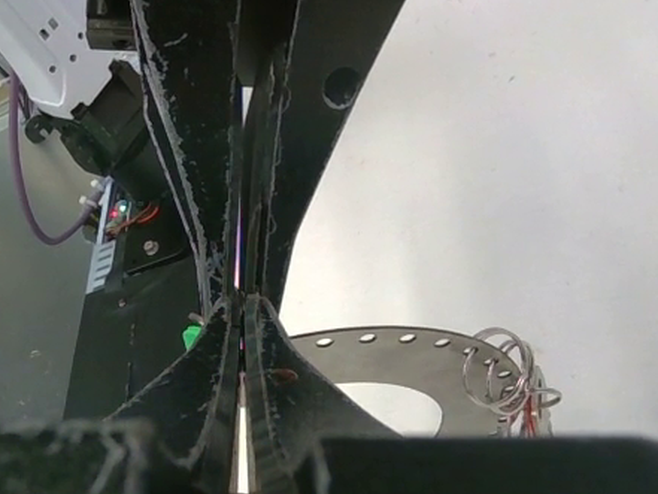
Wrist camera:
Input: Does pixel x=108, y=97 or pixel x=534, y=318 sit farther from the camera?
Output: pixel x=108, y=97
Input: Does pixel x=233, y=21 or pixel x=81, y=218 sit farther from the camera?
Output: pixel x=81, y=218
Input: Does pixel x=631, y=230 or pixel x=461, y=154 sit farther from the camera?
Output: pixel x=461, y=154
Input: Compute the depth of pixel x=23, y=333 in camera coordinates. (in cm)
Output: 59.3
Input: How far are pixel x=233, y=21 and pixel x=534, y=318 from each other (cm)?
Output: 32.7
